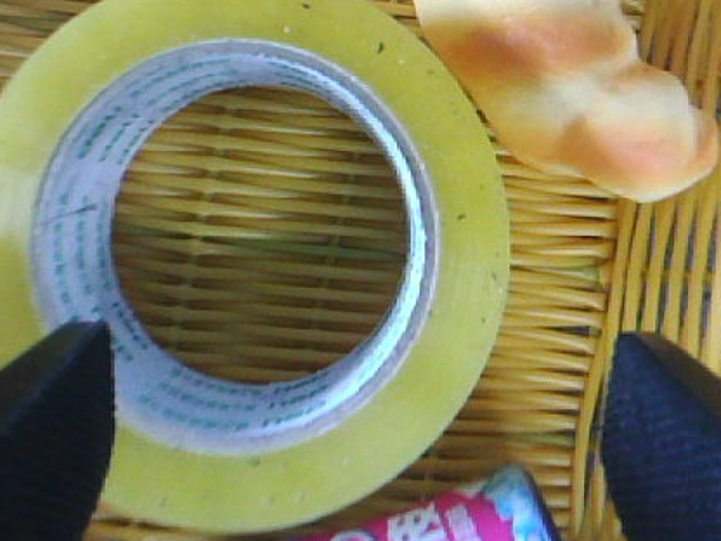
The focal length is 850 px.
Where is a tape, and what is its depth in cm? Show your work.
Position in the image: (217, 453)
Edges: (49, 39), (426, 448)
Size in pixels = sqrt((426 - 49)^2 + (448 - 39)^2) = 556 px
True size: about 11.0 cm
Distance = focal length * true size / size in pixels = 850 * 11.0 / 556 = 16.8 cm
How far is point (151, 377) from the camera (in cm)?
18.5
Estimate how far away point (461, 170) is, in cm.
17.1
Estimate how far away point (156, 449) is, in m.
0.17
